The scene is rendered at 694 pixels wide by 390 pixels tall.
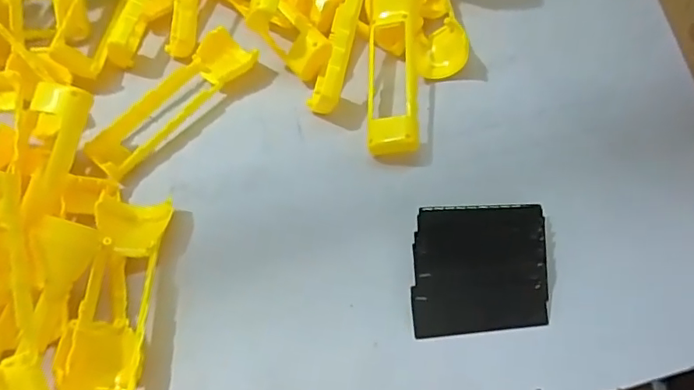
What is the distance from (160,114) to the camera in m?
0.486

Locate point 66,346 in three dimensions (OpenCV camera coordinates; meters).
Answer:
(-0.177, 0.096, 0.355)

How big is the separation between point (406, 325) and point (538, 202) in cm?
14.0

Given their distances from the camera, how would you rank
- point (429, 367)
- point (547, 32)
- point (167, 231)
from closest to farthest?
point (429, 367) → point (167, 231) → point (547, 32)

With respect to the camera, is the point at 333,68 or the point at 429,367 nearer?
the point at 429,367

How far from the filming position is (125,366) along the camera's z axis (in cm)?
38.3

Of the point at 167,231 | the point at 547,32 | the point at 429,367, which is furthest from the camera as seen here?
the point at 547,32

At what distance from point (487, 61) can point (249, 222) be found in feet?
0.859

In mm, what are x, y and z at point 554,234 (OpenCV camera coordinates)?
(155, 30, 396)

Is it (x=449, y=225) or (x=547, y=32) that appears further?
(x=547, y=32)

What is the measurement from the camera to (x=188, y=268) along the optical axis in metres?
0.414

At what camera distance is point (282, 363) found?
1.237 feet

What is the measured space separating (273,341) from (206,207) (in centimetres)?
12.4

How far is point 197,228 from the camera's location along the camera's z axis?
43.0 cm

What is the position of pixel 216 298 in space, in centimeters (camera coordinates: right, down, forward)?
(-9.5, 7.5, 40.0)

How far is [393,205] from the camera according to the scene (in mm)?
417

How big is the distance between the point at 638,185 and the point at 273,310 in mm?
298

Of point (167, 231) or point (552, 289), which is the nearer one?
point (552, 289)

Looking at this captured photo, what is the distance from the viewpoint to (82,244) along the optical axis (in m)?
0.386

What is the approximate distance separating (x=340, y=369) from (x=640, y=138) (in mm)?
304

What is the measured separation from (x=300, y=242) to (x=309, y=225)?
0.051ft

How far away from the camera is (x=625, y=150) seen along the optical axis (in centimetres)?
42.9

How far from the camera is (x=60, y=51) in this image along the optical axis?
47.6 centimetres
